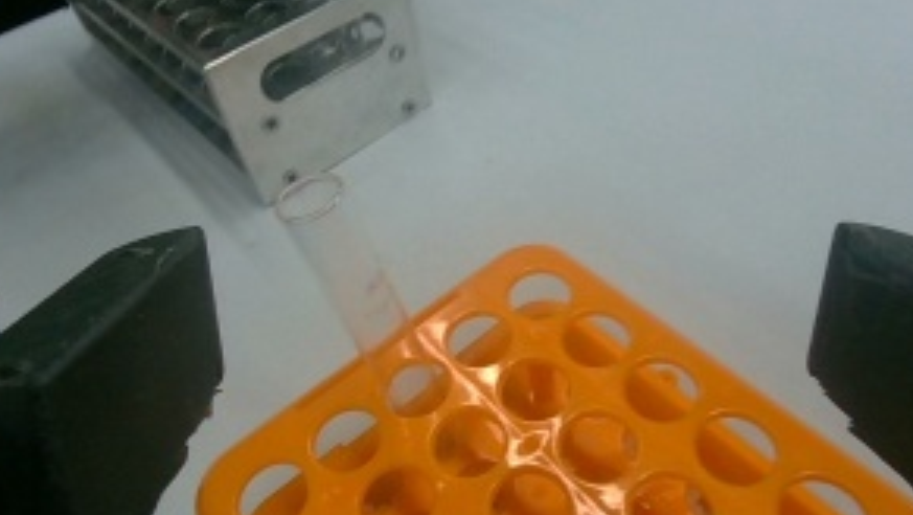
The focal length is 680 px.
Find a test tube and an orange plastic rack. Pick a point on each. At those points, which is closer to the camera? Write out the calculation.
Test tube: pixel (312, 208), depth: about 13.4 cm
Orange plastic rack: pixel (534, 482), depth: about 16.3 cm
Comparison: 13.4 < 16.3
Answer: test tube
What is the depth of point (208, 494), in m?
0.170
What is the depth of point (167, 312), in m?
0.081
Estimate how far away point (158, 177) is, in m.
0.341
